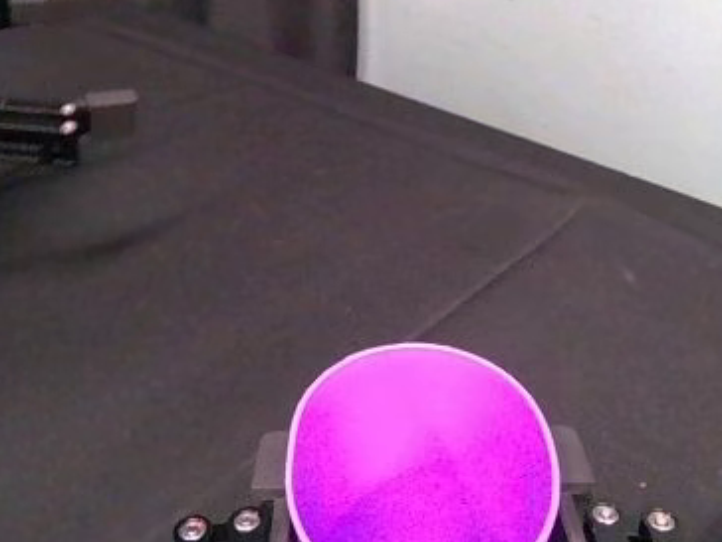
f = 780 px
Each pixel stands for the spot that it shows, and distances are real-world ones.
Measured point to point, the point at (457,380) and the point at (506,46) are 26.6in apart.
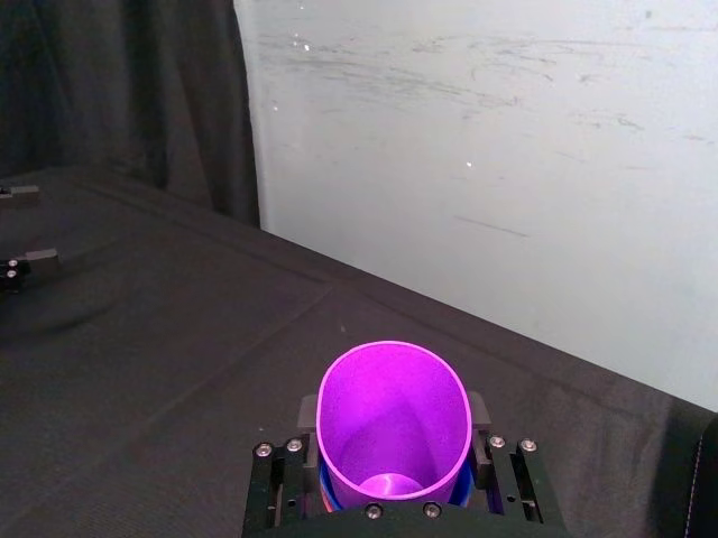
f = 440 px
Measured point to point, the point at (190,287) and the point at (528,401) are 13.1in apart.
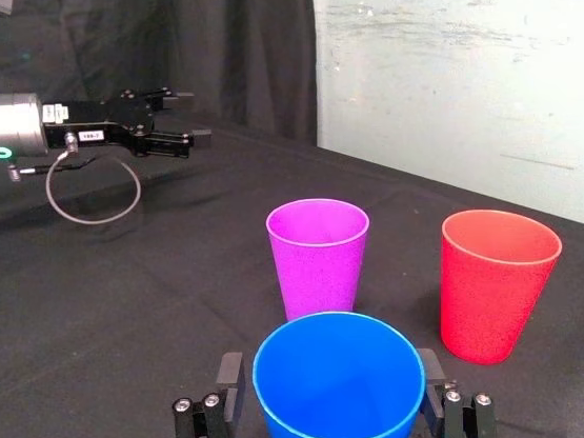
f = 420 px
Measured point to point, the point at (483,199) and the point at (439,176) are 15.3in apart.
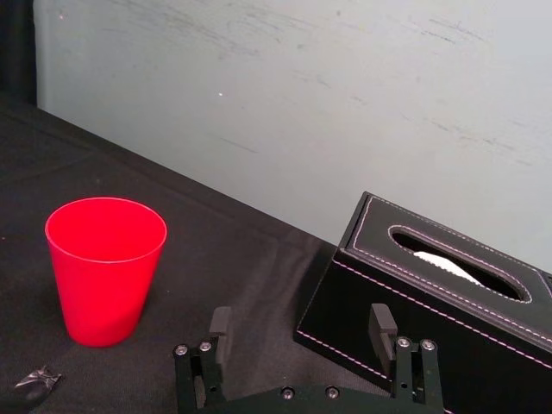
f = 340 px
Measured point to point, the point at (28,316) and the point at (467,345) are 11.4in apart.
